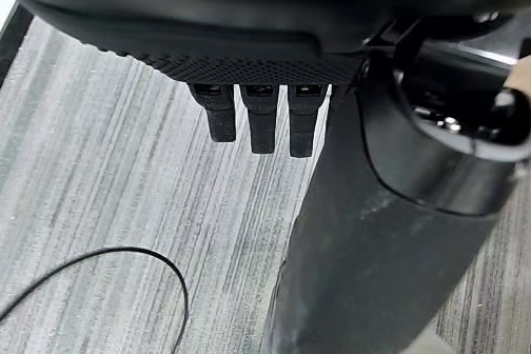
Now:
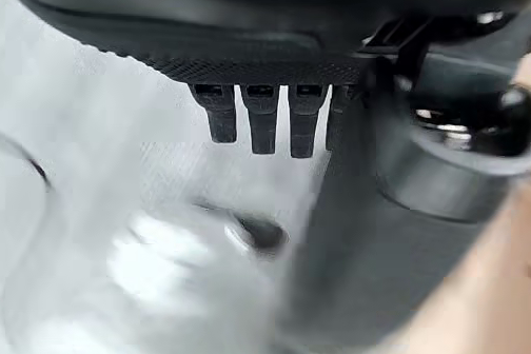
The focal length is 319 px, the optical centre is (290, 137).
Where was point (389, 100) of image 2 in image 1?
on the gripper
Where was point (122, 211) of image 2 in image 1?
[257, 256]
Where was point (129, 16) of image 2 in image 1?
on the gripper
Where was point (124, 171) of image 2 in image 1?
[251, 220]
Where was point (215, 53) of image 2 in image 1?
on the gripper
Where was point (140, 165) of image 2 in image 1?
[263, 213]
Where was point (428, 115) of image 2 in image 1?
on the gripper
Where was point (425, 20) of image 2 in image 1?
on the gripper
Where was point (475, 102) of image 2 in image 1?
on the gripper
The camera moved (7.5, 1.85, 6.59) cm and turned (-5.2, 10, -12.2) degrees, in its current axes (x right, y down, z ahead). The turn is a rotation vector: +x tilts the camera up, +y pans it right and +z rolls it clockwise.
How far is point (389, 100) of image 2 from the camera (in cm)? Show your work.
Same point in image 1: it moves with the camera, so can't triangulate
Depth by eye ≈ 6.2 cm
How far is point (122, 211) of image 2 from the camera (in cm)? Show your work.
Same point in image 1: (257, 256)
Lens distortion: small
With the camera's turn undone = (257, 256) rotated by (5.2, -10, 12.2) degrees = (179, 213)
Disparity in x = 179 - 122 = 57 px
Pixels from centre = 179 - 290 = -111 px
Depth = (focal length × move right - pixels from centre × move ahead) / disparity = (319 × 7.5 - (-111) × 6.59) / 57 = (2392.5 - (-731.49)) / 57 = 3123.99 / 57 = 54.8 cm
